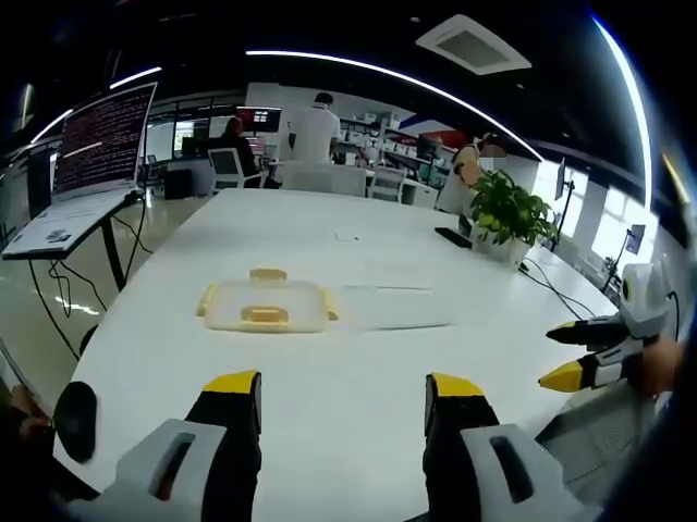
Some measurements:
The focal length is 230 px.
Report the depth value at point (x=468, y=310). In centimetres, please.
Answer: Looks like 40.5 centimetres.
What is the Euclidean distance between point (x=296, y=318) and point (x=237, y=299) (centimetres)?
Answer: Looks like 9.8 centimetres.
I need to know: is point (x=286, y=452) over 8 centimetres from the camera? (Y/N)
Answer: Y
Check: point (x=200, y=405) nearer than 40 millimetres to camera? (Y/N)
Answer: N
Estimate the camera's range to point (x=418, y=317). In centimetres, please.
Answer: It's roughly 36.5 centimetres from the lens.
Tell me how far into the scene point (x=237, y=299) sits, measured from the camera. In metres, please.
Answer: I'd say 0.320 metres.
